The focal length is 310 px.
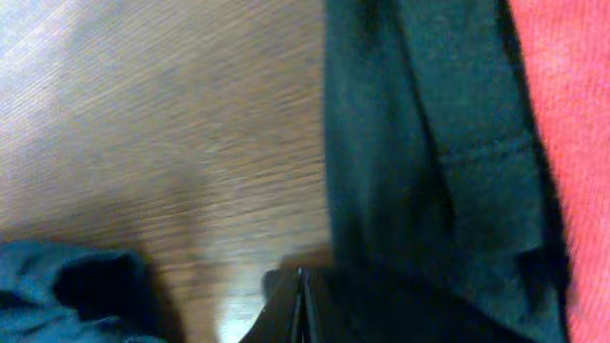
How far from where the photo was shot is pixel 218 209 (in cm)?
12.9

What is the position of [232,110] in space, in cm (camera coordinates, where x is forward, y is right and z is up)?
(12.5, -2.8, 2.5)

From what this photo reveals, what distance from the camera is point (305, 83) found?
11.1 centimetres

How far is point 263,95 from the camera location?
0.390ft

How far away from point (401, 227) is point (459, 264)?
1.9cm

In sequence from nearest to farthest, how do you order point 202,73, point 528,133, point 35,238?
point 528,133 < point 202,73 < point 35,238

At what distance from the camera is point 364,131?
0.101 meters

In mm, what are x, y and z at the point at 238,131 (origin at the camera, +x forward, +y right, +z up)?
(124, -25, 15)

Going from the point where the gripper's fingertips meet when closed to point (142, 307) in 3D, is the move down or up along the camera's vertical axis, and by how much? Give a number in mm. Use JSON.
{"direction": "down", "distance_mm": 31}

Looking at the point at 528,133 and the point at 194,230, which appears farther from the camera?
the point at 194,230

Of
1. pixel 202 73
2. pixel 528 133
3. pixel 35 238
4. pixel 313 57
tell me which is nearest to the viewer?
pixel 528 133

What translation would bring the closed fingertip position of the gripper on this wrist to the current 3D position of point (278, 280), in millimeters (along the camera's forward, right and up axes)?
(22, -9, -7)

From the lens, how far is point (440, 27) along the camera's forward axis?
9.1cm

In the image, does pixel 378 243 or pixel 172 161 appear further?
pixel 172 161

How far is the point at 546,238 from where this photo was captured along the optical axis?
0.082m

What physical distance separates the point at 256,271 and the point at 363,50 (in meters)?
0.090

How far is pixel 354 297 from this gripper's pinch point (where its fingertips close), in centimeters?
2.2

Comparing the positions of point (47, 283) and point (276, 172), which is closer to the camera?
point (276, 172)

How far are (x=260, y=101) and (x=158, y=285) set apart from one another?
0.099m

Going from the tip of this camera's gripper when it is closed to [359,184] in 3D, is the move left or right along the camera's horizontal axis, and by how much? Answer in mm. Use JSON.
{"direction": "right", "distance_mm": 19}

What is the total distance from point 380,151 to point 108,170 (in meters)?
0.140

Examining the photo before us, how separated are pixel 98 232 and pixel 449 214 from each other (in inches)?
6.69

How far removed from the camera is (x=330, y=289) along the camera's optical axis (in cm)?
10.8

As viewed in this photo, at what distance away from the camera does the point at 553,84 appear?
8.0 cm

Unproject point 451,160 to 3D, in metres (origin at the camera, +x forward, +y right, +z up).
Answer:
(0.090, 0.044, 0.003)

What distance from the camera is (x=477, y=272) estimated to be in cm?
8.8

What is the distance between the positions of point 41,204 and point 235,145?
0.151 metres
